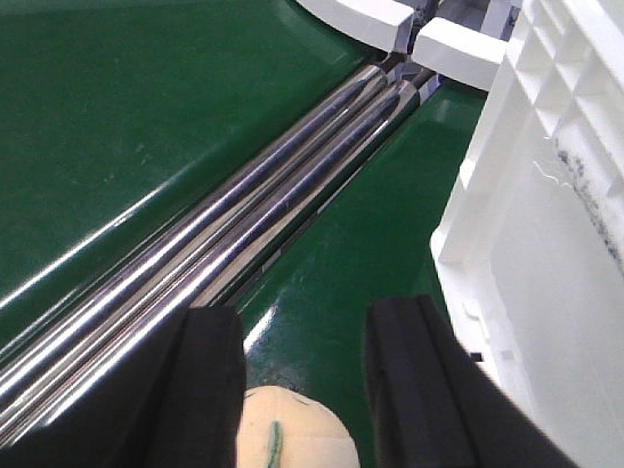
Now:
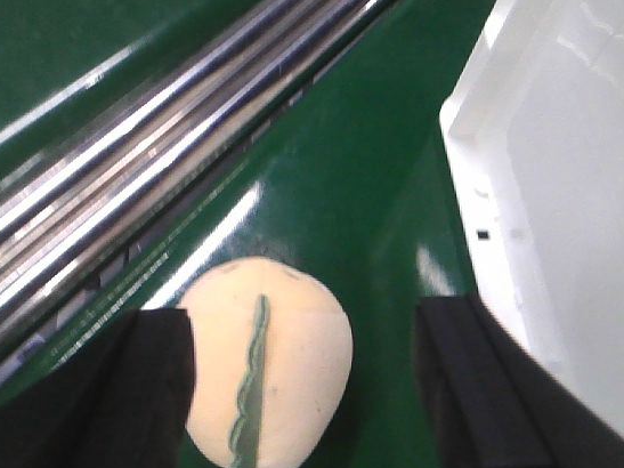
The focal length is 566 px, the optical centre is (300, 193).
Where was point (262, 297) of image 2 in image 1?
[276, 424]
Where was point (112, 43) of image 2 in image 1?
[140, 187]
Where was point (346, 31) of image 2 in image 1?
[345, 167]
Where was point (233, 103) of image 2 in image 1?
[246, 237]
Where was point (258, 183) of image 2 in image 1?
[269, 311]
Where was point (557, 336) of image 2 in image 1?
hidden
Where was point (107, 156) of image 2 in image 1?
[134, 290]
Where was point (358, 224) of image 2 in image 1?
[362, 347]
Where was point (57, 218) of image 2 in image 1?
[88, 350]
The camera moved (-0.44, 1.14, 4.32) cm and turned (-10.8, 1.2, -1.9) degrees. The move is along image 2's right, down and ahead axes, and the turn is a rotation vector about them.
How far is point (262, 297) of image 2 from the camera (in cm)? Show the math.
Match in image 1: (276, 424)
Lens distortion: small
With the camera's turn undone = (276, 424) rotated by (10.8, -1.2, 1.9) degrees = (260, 306)
Parallax in y = 306 - 297 = 9 px, too small to triangulate
Depth by eye ≈ 24.2 cm
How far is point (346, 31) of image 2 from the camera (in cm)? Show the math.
Match in image 1: (345, 167)
Lens distortion: small
With the camera's turn undone = (345, 167) rotated by (10.8, -1.2, 1.9) degrees = (337, 59)
Parallax in y = 59 - 31 = 28 px
Pixels from centre = 59 - 193 = -134 px
Depth = (focal length × move down - pixels from centre × move ahead) / parallax = (566 × 1.14 - (-134) × 4.32) / 28 = (645.24 - (-578.88)) / 28 = 1224.12 / 28 = 43.7 cm
